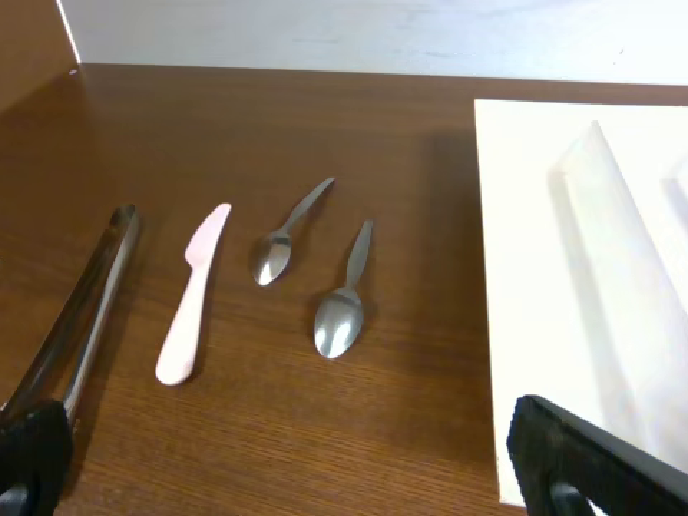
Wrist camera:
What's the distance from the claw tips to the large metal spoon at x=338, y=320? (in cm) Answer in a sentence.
The large metal spoon at x=338, y=320 is located 18.0 cm from the end effector's fingertips.
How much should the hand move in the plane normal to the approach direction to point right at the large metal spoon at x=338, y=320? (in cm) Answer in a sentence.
In the tool frame, pointing the fingers straight at the large metal spoon at x=338, y=320 calls for a shift of 2.7 cm right and 8.0 cm down.
